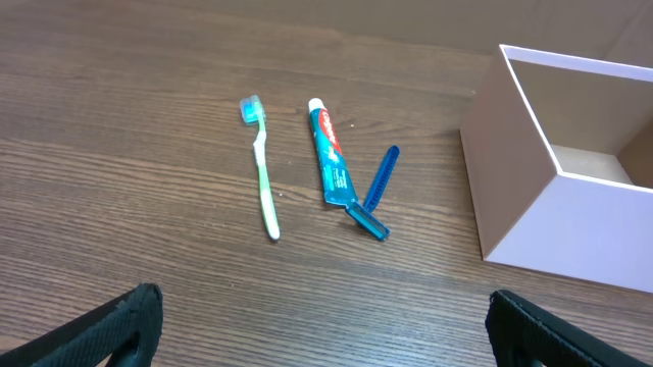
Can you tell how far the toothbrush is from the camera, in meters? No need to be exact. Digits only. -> 0.31
